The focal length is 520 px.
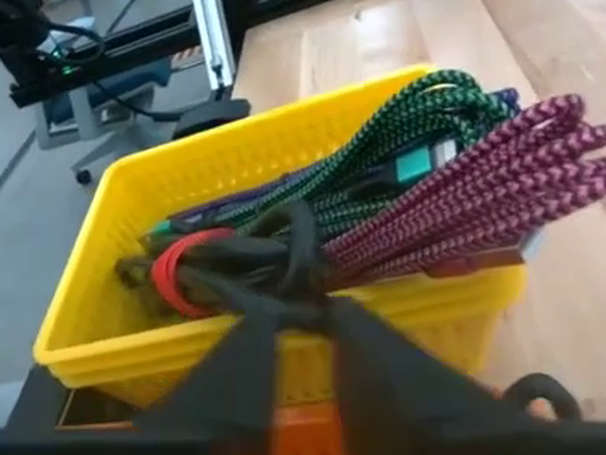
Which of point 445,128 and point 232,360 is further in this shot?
point 445,128

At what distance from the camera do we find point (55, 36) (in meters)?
0.57

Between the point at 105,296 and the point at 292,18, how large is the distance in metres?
0.38

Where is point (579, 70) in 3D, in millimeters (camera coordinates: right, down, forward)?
(152, -87, 302)

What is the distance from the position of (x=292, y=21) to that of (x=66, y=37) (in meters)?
0.28

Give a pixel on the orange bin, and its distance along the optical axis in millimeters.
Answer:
(297, 436), 122 millimeters

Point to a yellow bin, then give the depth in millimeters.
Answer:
(229,154), 225 millimeters

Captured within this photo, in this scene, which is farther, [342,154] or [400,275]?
[342,154]

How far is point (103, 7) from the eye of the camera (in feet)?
13.24

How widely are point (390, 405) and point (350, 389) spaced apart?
0.02 metres

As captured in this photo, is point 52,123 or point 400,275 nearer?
point 400,275

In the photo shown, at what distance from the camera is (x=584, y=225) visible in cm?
22.6

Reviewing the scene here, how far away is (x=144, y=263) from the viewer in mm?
201

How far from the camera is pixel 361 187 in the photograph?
6.11 inches

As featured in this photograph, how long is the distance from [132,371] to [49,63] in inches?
19.79

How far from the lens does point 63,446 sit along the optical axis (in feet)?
0.11

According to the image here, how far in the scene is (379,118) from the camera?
148mm

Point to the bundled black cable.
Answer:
[286, 283]

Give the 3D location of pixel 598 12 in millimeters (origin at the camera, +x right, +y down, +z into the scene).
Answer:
(182, -133, 337)

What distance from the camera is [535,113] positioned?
10.7 centimetres
